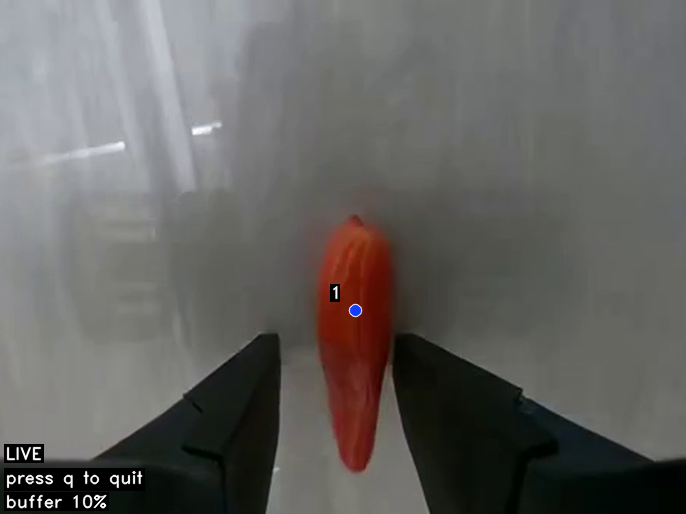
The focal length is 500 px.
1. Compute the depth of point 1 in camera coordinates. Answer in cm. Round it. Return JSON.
{"value_cm": 10}
